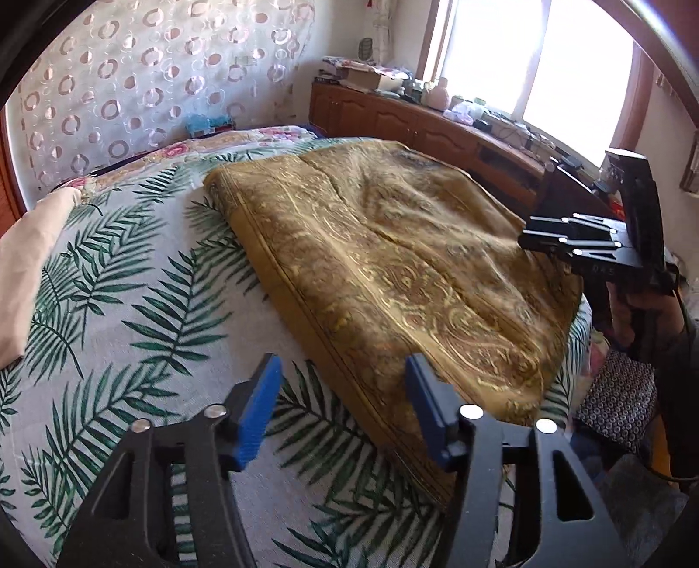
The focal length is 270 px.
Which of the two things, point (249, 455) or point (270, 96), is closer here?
point (249, 455)

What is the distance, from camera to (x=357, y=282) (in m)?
0.15

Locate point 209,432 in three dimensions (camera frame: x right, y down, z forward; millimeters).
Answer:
(-38, 39, 63)

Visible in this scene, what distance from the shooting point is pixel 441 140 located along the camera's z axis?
1.18 m

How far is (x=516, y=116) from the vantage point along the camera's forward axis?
1.11 metres

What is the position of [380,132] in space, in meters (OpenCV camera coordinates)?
(0.234, -1.008, 1.454)

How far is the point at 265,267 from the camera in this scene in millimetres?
170

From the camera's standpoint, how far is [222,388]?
12.7 centimetres

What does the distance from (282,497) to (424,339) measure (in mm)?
106

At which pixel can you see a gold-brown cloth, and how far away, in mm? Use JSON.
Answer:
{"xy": [393, 245], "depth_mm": 204}

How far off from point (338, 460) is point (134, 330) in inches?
5.71

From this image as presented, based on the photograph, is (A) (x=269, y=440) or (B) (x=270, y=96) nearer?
(A) (x=269, y=440)

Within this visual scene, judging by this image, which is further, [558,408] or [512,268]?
[512,268]

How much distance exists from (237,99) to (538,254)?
207.1 centimetres

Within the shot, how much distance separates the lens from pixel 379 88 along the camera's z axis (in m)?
1.33

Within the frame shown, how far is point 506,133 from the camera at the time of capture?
3.730 feet

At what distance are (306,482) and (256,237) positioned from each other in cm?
15.6

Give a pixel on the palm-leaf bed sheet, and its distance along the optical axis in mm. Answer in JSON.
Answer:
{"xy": [131, 315], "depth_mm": 141}

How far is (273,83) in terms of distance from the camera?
4.902ft
